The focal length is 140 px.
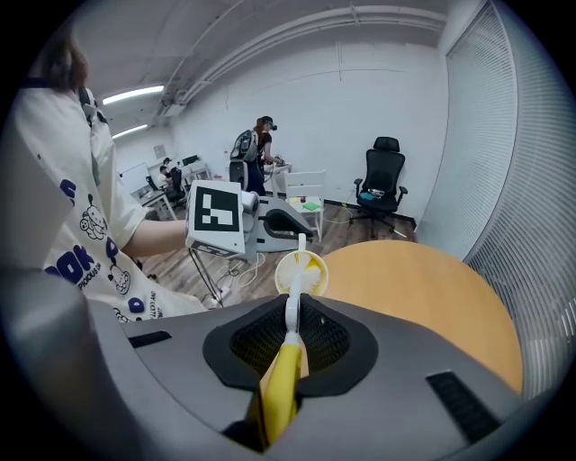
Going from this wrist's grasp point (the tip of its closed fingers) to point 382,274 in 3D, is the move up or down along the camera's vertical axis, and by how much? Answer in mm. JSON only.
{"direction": "down", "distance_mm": 104}

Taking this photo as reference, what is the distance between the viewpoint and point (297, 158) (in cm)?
221.9

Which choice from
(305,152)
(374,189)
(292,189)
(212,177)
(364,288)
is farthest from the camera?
(212,177)

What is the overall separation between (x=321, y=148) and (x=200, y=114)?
11.786 ft

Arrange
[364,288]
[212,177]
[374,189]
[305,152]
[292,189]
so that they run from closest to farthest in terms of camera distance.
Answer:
[364,288] < [292,189] < [374,189] < [305,152] < [212,177]

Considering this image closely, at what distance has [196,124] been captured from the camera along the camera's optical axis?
290.1 centimetres

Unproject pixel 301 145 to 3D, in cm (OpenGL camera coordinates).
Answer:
(12.3, 139.0, -206.1)

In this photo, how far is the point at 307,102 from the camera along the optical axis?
1.63 metres

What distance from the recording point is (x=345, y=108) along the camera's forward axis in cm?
145.2

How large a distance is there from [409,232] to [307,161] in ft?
6.41

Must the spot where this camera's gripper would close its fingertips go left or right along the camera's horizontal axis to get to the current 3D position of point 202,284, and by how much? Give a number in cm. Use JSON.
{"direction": "left", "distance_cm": 102.8}

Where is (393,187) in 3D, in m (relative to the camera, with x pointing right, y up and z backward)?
(1.339, 0.551, -1.545)

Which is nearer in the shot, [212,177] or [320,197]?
[320,197]

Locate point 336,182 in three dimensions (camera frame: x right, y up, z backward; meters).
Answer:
(0.701, 0.769, -2.133)

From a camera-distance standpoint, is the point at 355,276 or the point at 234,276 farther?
the point at 234,276

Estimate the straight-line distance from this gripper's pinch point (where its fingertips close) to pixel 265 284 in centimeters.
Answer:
131.0

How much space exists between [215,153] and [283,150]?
2122 mm

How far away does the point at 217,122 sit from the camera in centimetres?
253.6

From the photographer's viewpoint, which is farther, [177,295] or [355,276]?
[355,276]

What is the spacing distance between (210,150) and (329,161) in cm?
325.5

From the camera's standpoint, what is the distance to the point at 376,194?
1.63 m

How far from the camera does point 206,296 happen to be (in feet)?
3.95

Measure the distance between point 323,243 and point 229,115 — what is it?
3.26 meters

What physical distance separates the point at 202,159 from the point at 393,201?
15.843 feet

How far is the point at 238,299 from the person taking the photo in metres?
1.18

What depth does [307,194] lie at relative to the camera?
1293 mm

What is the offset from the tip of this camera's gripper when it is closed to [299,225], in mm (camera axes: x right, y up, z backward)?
(16, 58, -112)
